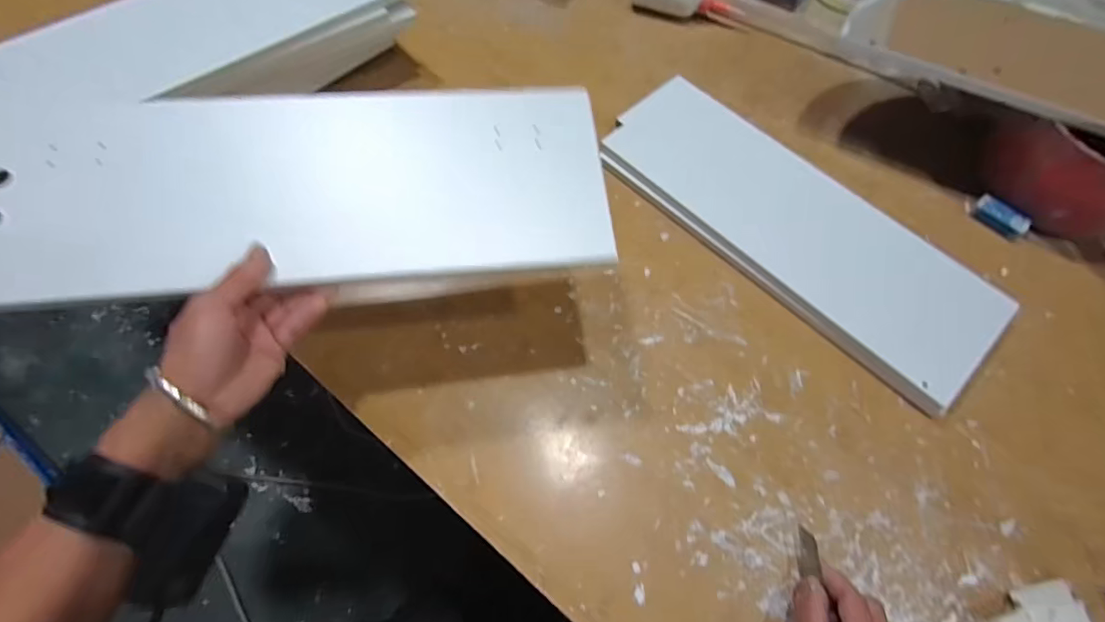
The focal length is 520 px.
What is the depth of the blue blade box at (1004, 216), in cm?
59.4
